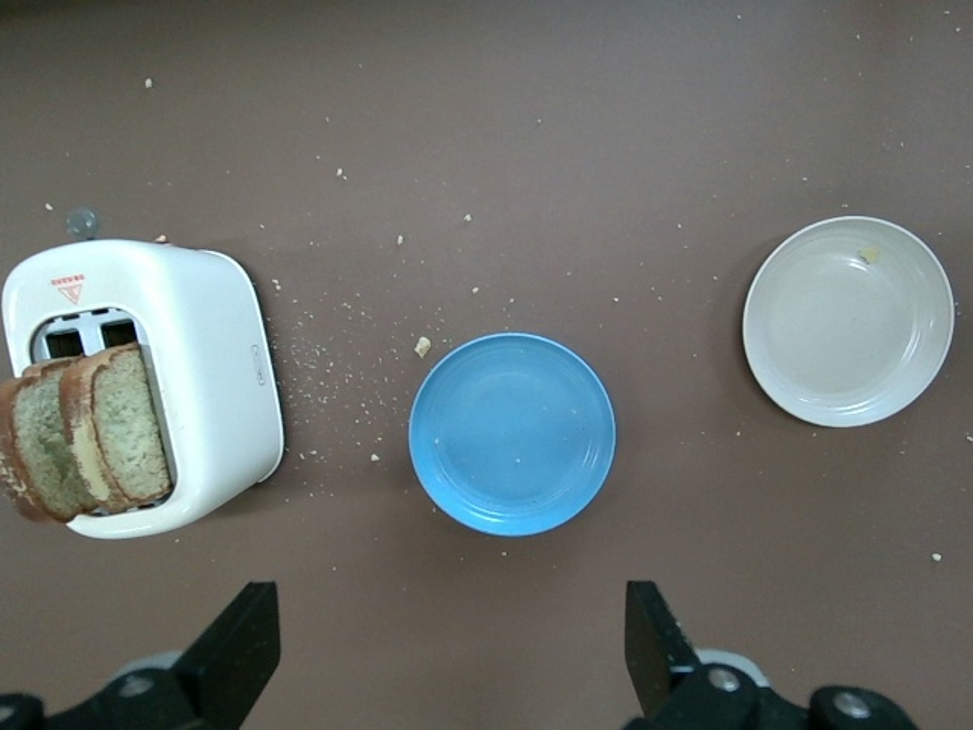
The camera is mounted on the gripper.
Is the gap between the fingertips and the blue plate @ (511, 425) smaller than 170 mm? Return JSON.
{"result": false}
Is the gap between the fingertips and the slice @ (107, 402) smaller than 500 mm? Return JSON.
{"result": true}
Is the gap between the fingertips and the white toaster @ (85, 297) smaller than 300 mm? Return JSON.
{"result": false}
